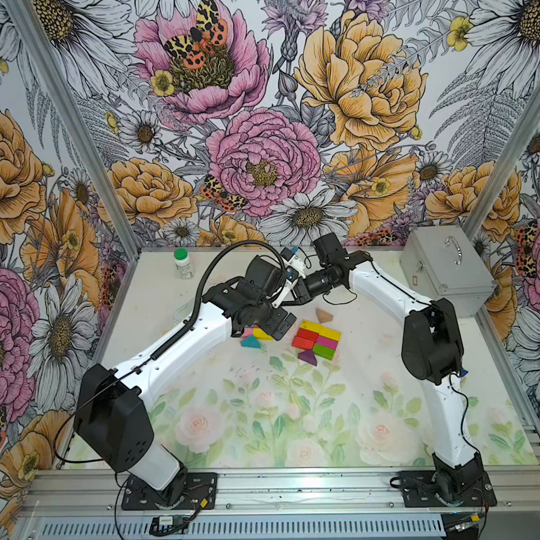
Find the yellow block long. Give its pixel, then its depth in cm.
(324, 331), 101.3 cm
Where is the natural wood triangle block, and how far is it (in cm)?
(323, 317), 103.8 cm
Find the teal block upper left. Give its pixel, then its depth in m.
(251, 341), 0.980 m
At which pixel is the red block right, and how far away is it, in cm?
(309, 335), 100.4 cm
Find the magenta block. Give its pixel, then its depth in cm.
(323, 340), 99.3 cm
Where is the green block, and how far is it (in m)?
(319, 350), 0.978 m
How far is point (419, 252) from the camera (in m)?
1.048
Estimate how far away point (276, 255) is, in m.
0.715
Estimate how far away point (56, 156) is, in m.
0.860
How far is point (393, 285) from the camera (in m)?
0.660
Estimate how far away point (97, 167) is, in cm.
99.4
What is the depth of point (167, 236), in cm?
124.0
